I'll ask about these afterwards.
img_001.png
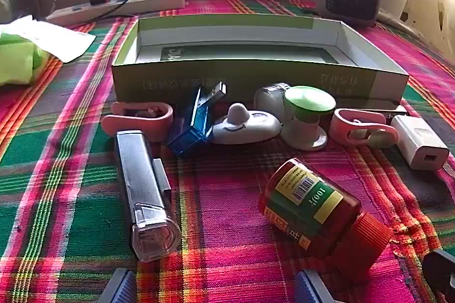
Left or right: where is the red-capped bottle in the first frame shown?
right
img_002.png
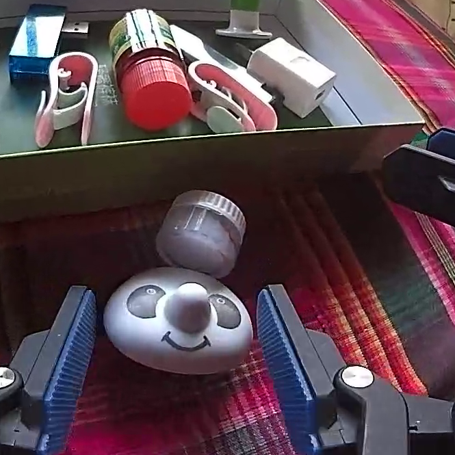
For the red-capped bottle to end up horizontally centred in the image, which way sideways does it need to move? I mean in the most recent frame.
right
